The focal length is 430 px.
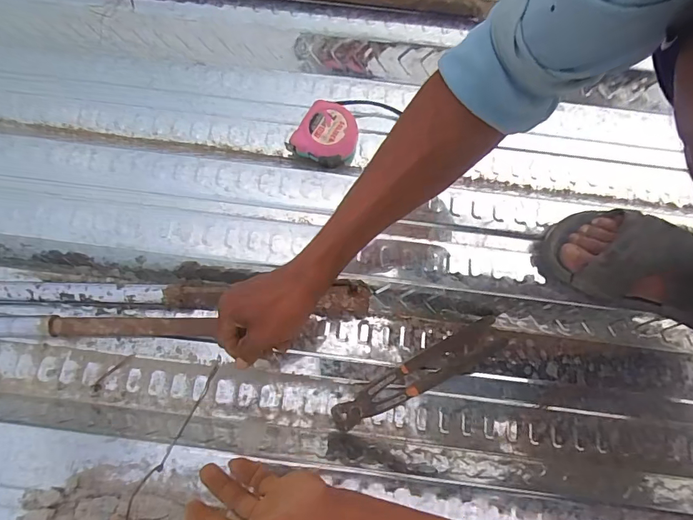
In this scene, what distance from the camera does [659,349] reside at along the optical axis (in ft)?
1.743

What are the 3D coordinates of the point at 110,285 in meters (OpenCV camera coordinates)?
(-0.277, 0.031, 0.503)

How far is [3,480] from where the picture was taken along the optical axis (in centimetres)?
42.6

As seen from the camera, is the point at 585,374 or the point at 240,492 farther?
the point at 585,374

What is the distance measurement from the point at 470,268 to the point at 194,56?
49.2 cm

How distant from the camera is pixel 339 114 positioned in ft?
1.822

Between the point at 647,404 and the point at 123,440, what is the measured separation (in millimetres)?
593

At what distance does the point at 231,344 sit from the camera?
0.419 meters

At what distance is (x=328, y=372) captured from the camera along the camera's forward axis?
0.509 meters

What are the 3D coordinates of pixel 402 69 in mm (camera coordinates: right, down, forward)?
(79, -270, 606)

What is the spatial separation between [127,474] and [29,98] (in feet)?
1.728

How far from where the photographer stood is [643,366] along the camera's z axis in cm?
52.6

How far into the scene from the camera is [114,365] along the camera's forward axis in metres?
0.505

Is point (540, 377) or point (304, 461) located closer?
point (304, 461)

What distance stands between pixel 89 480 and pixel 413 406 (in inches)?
13.56

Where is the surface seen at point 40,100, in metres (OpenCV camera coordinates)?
(-0.430, -0.223, 0.599)

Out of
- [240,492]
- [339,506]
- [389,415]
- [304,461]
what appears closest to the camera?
[339,506]

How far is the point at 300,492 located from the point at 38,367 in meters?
0.407

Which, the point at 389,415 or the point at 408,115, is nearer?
the point at 408,115

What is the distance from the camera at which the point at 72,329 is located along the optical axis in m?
0.493

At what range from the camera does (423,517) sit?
259 millimetres

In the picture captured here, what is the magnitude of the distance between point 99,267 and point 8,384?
16.4cm

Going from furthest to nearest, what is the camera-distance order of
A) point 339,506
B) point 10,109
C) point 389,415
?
1. point 10,109
2. point 389,415
3. point 339,506
